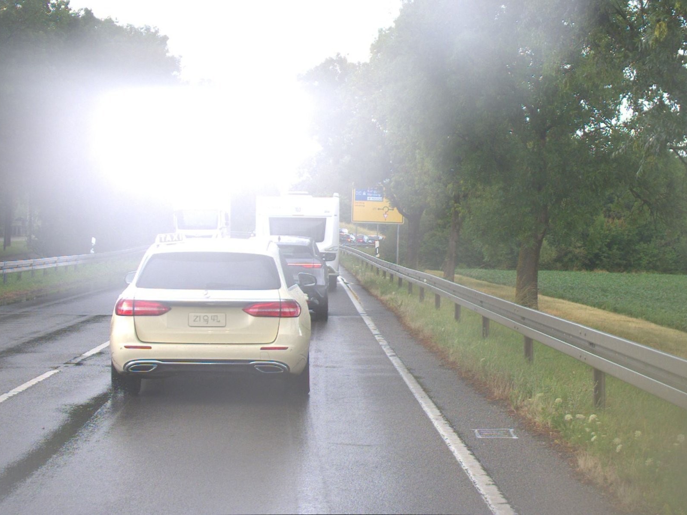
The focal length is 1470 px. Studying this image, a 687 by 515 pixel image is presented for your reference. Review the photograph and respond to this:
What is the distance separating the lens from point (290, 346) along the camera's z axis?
12.7 m

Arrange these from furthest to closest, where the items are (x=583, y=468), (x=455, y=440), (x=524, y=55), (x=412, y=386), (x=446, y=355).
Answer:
(x=524, y=55), (x=446, y=355), (x=412, y=386), (x=455, y=440), (x=583, y=468)

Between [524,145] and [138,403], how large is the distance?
21783 millimetres

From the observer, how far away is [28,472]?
30.4 feet

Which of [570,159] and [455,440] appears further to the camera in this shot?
[570,159]

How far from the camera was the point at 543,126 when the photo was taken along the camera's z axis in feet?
110

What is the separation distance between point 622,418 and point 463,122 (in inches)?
912

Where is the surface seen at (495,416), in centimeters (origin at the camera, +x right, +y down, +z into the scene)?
(125, 131, 1216)

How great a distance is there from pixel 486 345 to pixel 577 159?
15799 mm

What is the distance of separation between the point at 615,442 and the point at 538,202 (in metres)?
24.9

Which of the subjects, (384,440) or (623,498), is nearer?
(623,498)

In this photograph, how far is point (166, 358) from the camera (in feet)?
41.2

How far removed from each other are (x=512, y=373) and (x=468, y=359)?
2.40 m

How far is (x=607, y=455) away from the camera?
31.2ft

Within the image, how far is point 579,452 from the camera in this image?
10.1 metres

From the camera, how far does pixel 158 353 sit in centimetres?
1257

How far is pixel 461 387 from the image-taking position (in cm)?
1477

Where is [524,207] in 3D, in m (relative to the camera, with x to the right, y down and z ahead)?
(4.22, -1.16, 34.23)

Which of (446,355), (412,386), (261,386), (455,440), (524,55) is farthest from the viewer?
(524,55)

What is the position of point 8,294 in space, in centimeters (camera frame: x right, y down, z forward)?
(-751, 82, 3296)

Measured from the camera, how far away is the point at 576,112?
1319 inches

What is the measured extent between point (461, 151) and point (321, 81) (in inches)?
1590

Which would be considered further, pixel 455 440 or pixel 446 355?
pixel 446 355
